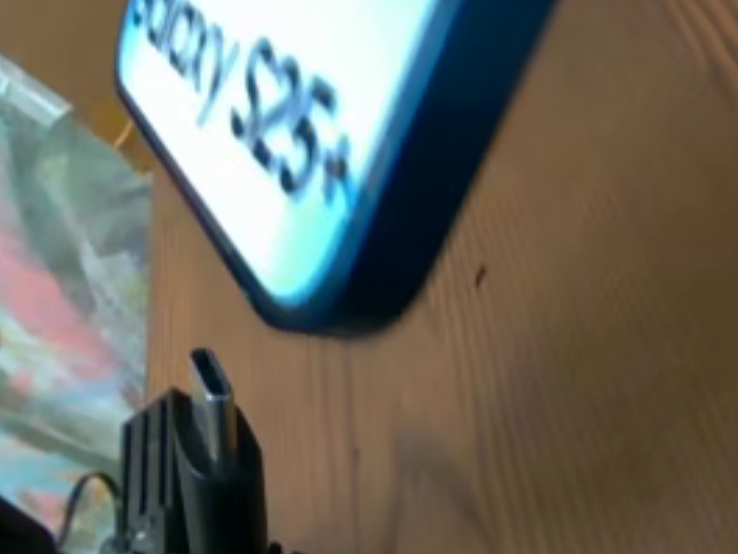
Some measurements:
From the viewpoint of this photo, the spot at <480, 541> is 0.43 meters away.
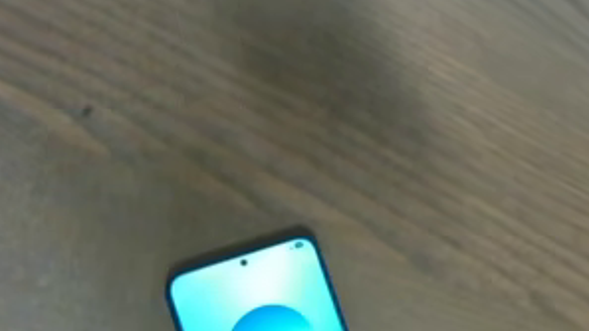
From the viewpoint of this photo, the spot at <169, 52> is 0.35 meters away.
